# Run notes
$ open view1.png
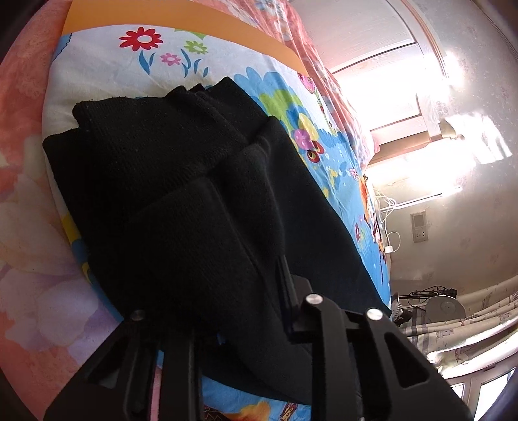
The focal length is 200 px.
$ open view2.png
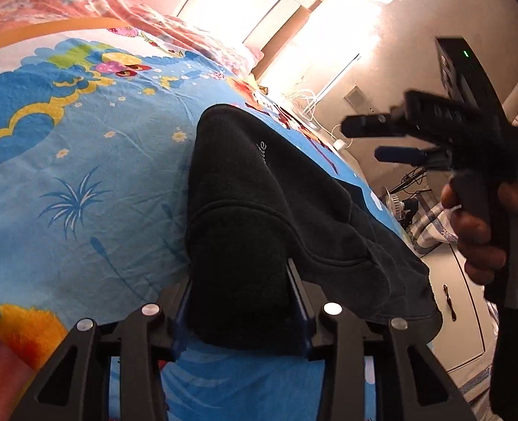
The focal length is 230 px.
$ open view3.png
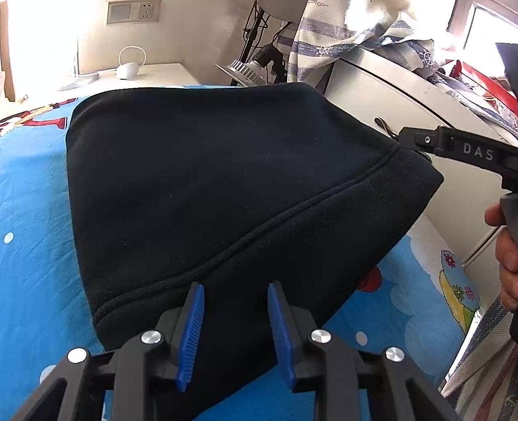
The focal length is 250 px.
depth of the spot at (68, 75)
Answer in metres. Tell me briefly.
Roughly 0.52 m.
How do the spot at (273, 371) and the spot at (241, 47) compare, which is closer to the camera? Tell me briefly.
Should be the spot at (273, 371).
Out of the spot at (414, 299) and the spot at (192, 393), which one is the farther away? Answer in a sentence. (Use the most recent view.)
That's the spot at (414, 299).
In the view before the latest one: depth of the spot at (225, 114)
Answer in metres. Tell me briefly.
Approximately 0.19 m.
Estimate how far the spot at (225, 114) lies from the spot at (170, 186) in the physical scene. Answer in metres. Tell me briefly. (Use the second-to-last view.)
Estimated: 0.08 m.
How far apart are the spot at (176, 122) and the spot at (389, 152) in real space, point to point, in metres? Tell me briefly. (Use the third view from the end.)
About 0.92 m.
